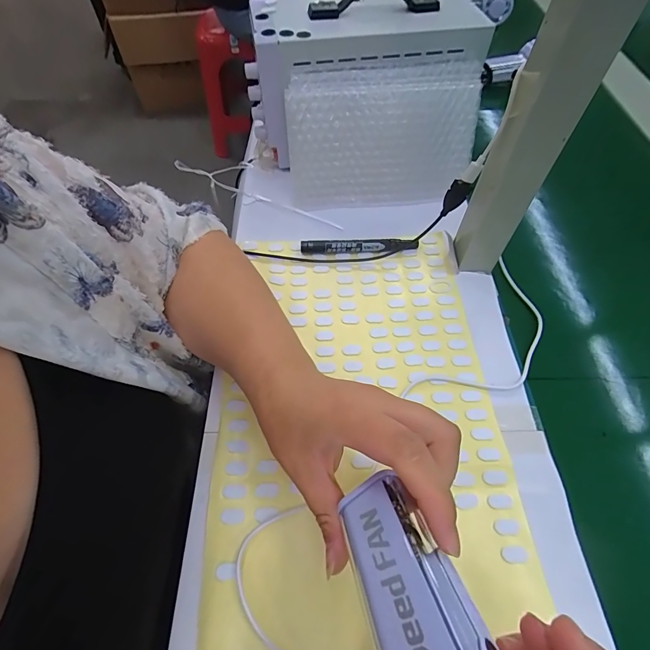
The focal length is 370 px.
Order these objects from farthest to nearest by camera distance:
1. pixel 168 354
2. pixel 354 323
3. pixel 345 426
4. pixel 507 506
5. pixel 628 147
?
1. pixel 628 147
2. pixel 354 323
3. pixel 168 354
4. pixel 507 506
5. pixel 345 426

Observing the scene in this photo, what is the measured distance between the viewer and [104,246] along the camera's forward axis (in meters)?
0.244

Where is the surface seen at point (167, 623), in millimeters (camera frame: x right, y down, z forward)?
(-106, 201, 250)

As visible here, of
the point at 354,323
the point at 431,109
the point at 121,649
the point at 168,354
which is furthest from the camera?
the point at 431,109

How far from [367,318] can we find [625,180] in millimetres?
441

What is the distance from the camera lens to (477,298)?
400 mm

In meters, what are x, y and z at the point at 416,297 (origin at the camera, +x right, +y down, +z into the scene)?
(0.096, -0.029, 0.388)

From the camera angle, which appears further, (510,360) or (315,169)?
(315,169)

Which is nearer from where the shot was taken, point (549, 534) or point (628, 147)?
point (549, 534)

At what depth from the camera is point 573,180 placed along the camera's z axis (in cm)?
52.9

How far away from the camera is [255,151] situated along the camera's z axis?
517 mm

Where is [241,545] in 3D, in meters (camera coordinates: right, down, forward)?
(-0.060, 0.158, 0.266)

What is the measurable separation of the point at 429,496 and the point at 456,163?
422 millimetres

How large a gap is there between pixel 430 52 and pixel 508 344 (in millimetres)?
331

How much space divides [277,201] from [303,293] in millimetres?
150

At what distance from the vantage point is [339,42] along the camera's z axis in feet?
1.312

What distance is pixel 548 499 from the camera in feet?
0.969

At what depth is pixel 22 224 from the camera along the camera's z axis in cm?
18.8

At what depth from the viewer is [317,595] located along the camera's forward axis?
0.853 ft

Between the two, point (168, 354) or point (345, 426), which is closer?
point (345, 426)

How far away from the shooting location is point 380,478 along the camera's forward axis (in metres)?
0.188

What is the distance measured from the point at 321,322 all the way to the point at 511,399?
18.8 cm

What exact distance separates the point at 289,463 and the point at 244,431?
112 millimetres
